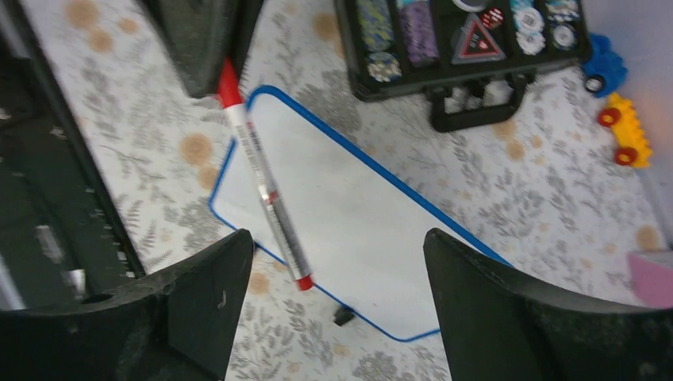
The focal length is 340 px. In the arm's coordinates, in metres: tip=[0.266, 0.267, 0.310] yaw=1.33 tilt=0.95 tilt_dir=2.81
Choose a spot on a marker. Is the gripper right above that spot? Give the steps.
Marker: at (228, 87)
Where the gripper would land: (315, 225)
Offset right in the picture ≈ -0.051 m
Offset up in the picture ≈ 0.070 m
Picture right, in the arm's axes = (cos(yaw), sin(yaw)) = (cos(1.33), sin(1.33)) = (0.238, 0.971)
Picture up, in the arm's axes = (-sin(yaw), cos(yaw)) = (-0.971, 0.238)
Move = offset right * picture right + offset up * picture up = -0.051 * (0.238, 0.971) + 0.070 * (-0.971, 0.238) = (-0.080, -0.033) m
New position = tip + move = (0.266, 0.267) + (-0.080, -0.033) = (0.186, 0.234) m
Length of the move = sqrt((-0.080)^2 + (-0.033)^2) = 0.087 m
Lined up (within 0.02 m)? 0.087 >= 0.02, so no
